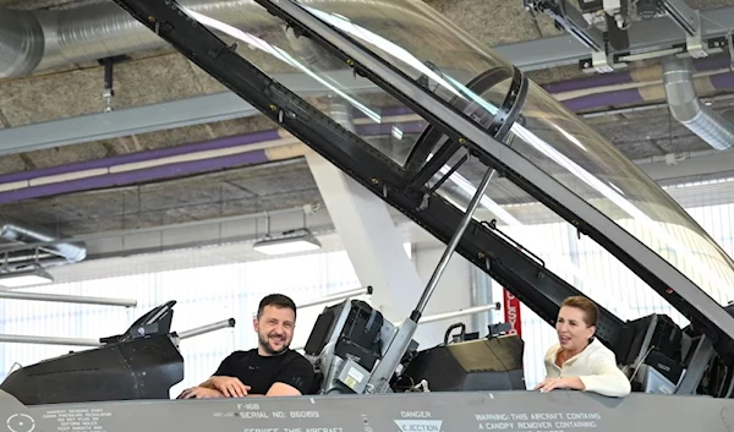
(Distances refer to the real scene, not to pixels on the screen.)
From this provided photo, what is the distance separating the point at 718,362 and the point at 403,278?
5.61m

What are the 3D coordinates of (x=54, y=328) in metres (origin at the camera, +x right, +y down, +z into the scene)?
(-4.85, 1.75, 15.48)

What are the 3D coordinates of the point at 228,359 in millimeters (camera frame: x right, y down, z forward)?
(-504, 520, 3621)

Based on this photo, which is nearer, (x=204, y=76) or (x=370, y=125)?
(x=370, y=125)

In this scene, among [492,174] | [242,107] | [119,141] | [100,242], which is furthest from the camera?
[100,242]

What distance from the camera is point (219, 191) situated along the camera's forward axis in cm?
1133

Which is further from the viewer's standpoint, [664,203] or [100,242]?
[100,242]

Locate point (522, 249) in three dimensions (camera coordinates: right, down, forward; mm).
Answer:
(623, 132, 3984)

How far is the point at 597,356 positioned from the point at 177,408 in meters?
1.42

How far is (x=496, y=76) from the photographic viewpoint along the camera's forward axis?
340 centimetres

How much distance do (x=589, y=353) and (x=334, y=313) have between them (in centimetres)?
97

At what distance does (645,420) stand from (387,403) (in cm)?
85

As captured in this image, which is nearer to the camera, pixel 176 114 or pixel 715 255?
pixel 715 255

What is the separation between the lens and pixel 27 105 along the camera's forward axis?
325 inches

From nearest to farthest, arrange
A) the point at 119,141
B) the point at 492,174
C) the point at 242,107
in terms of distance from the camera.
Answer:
the point at 492,174 → the point at 242,107 → the point at 119,141

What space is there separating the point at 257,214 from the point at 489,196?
8.45 metres

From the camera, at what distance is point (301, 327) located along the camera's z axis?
43.0 ft

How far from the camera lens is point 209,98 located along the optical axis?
23.9 ft

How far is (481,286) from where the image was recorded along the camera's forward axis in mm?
11828

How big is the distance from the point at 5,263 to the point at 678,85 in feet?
29.0

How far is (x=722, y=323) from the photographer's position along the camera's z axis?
10.8ft

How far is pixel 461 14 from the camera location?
266 inches

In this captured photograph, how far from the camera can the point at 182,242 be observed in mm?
12945
